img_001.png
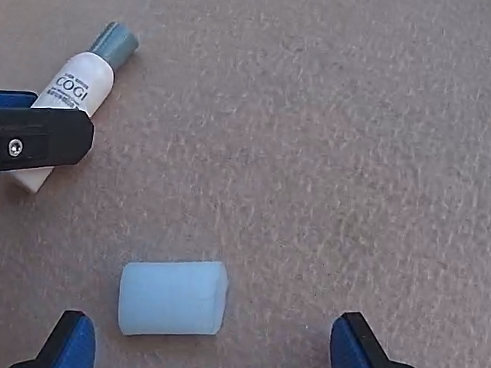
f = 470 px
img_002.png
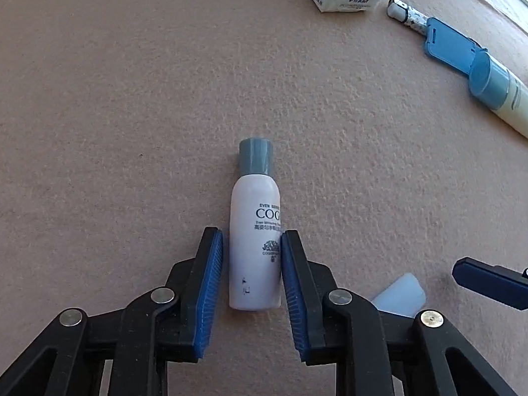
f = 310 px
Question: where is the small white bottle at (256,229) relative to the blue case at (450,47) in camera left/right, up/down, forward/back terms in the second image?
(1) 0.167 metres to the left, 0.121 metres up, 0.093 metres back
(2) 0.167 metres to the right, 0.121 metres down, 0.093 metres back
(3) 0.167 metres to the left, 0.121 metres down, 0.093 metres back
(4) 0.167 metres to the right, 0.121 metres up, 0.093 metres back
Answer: 3

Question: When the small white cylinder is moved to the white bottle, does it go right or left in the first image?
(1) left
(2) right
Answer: 1

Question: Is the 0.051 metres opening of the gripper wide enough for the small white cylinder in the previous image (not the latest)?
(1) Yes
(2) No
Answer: 1

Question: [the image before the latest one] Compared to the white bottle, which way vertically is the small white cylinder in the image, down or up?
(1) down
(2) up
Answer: 1

